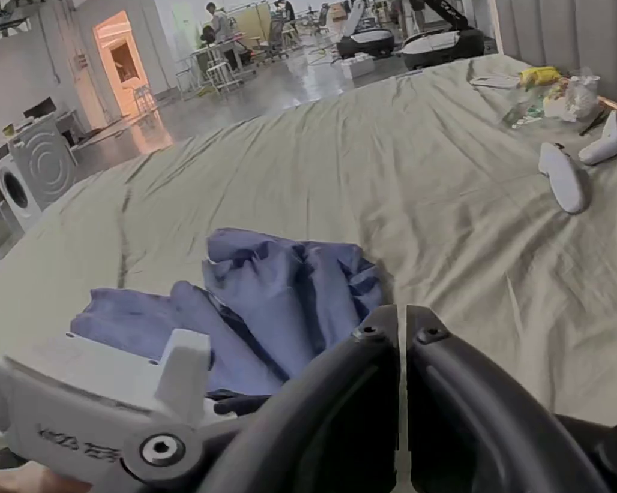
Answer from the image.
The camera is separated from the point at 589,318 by 24.2cm.
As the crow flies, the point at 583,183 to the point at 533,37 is 61.3cm.
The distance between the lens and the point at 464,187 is 46.2cm.
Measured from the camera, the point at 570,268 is 28.8cm away.
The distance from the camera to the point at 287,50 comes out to 585.0cm.
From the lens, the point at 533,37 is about 65.5cm away.
